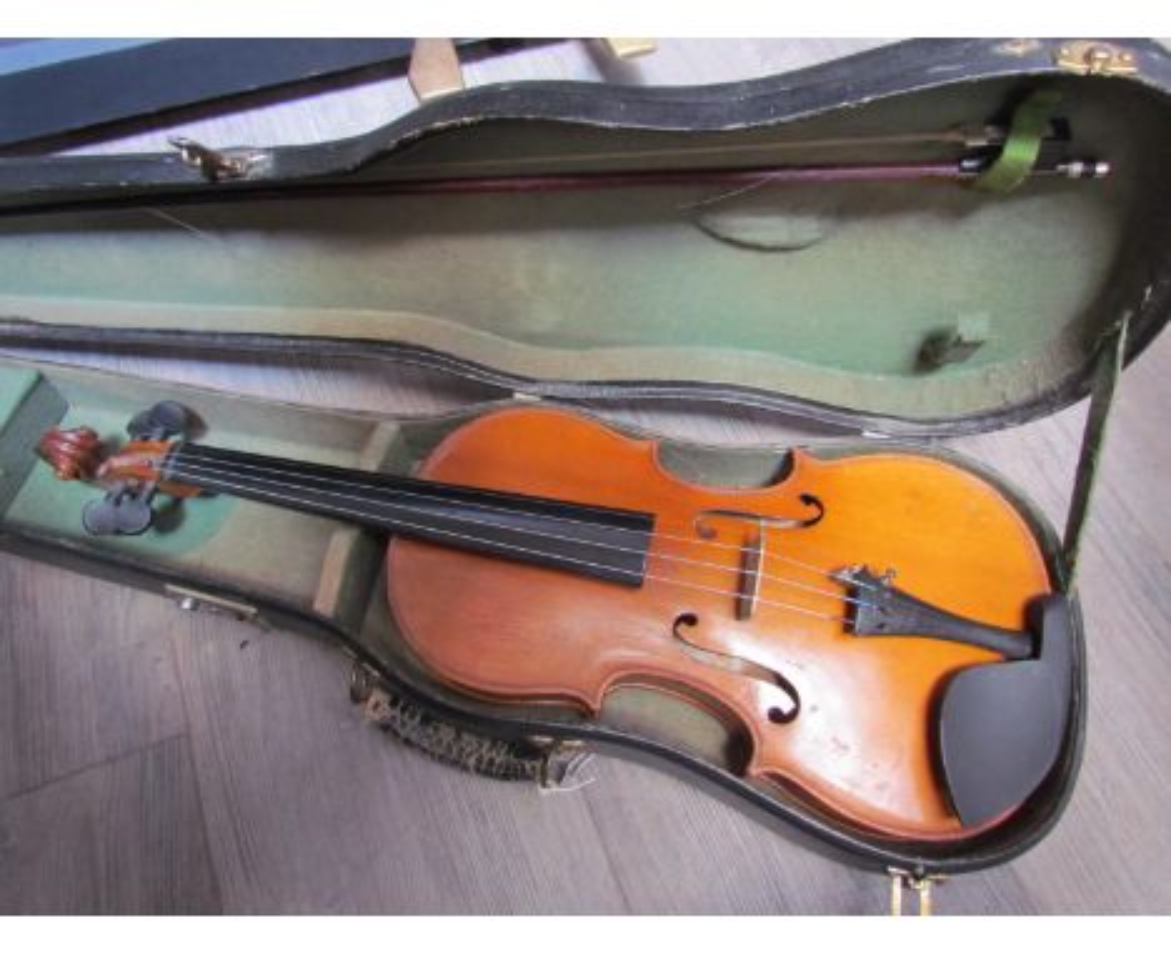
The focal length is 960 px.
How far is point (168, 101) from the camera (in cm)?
78.0
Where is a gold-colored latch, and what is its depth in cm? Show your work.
Position in the image: (211, 604)
Edge pixels: (163, 589), (258, 616)
Span in the image = √((258 − 163)² + (616 − 589)²) = 99 px
Physical span ≈ 5.9 cm
Distance = focal length × physical span / span in the image = 960 × 5.9 / 99 = 57.2 cm
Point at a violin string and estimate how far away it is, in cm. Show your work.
Position in the image: (559, 519)
Edge pixels: (173, 449), (874, 589)
Span in the image = √((874 − 173)² + (589 − 449)²) = 715 px
Physical span ≈ 38.4 cm
Distance = focal length × physical span / span in the image = 960 × 38.4 / 715 = 51.6 cm
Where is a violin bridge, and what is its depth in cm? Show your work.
Position in the image: (751, 576)
Edge pixels: (744, 619), (761, 529)
Span in the image = √((761 − 744)² + (619 − 529)²) = 92 px
Physical span ≈ 4.8 cm
Distance = focal length × physical span / span in the image = 960 × 4.8 / 92 = 50.1 cm
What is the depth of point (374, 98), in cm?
79.9
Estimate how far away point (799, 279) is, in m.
0.544
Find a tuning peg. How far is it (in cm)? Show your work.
Position in the image: (121, 511)
Edge pixels: (83, 524), (153, 496)
Span in the image = √((153 − 83)² + (524 − 496)²) = 75 px
Physical span ≈ 4.3 cm
Distance = focal length × physical span / span in the image = 960 × 4.3 / 75 = 55.0 cm
